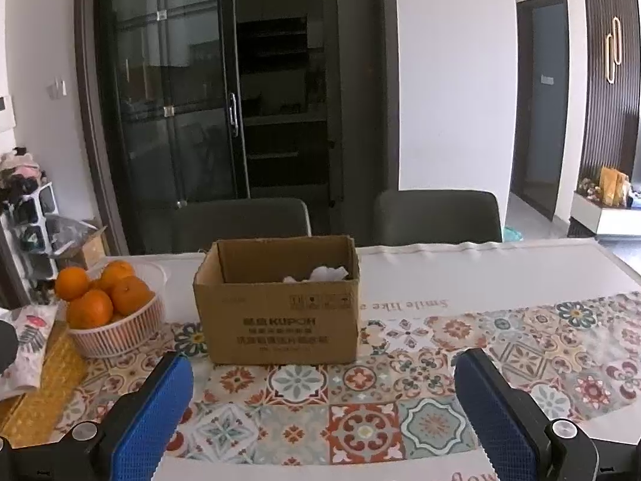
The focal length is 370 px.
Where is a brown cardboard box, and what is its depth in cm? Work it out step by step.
Pixel: (255, 320)
Opposite edges: (196, 301), (358, 299)
Apparent size = sqrt((358 - 196)^2 + (301 - 299)^2) = 162 px
Physical size: about 22.6 cm
Depth = focal length * physical size / apparent size = 370 * 22.6 / 162 = 51.6 cm
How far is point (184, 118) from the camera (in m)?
1.638
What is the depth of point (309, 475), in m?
0.376
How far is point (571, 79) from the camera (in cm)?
224.3
